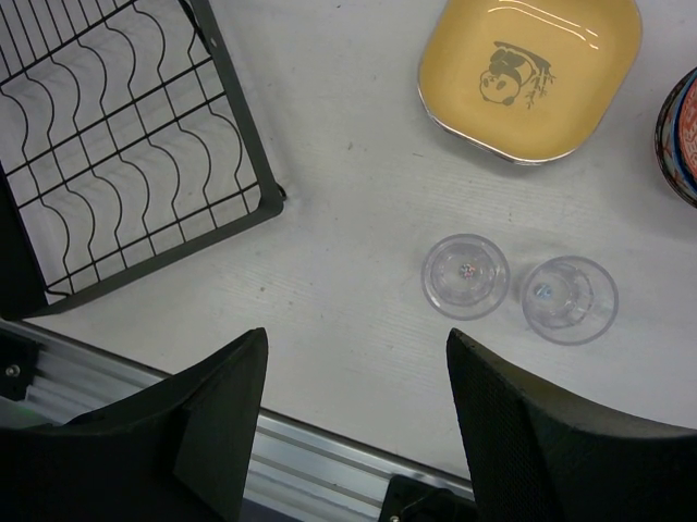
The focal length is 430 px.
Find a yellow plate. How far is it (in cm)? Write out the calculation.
Pixel: (521, 76)
Edges: (419, 81), (621, 81)
Size in the image = 621 - 419 = 202 px
Physical size: about 14.7 cm
Distance from the camera = focal length * physical size / size in the image = 430 * 14.7 / 202 = 31.3 cm
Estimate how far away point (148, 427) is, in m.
0.066
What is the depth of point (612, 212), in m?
0.352
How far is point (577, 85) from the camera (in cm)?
33.8
